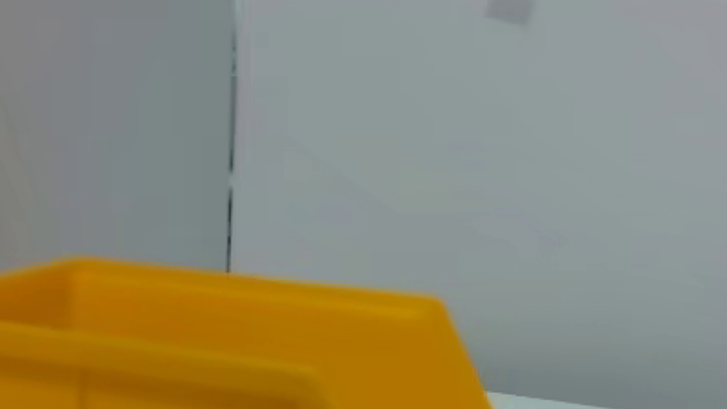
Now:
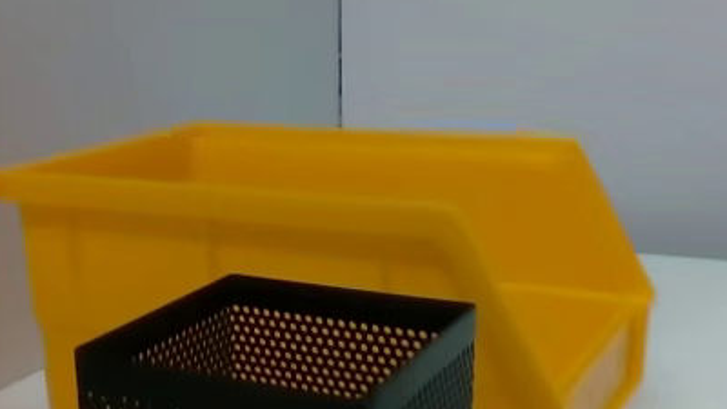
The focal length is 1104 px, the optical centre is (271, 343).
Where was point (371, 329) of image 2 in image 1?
out of view
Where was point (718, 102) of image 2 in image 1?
[580, 255]
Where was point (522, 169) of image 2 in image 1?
[389, 322]
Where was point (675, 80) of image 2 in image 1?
[541, 232]
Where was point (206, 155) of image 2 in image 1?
[85, 290]
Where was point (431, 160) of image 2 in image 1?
[304, 308]
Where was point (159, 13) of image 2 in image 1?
[48, 146]
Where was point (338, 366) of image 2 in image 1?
out of view
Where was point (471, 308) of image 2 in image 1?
out of view
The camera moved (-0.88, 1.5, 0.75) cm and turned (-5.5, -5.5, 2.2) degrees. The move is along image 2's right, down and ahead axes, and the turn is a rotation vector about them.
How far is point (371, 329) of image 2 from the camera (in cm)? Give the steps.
Same point in image 1: out of view, so can't triangulate
Depth by eye ≈ 29.1 cm
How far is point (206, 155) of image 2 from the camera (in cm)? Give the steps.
Same point in image 1: (85, 290)
Lens distortion: small
Without the rotation = (85, 290) rotated by (5.5, 5.5, -2.2) degrees = (188, 189)
Shift in y = 189 - 155 = 34 px
Pixels from centre = 189 - 343 = -154 px
Depth = (focal length × move down - pixels from centre × move ahead) / shift = (1104 × 1.5 - (-154) × 0.75) / 34 = (1656 - (-115.5)) / 34 = 1771.5 / 34 = 52.1 cm
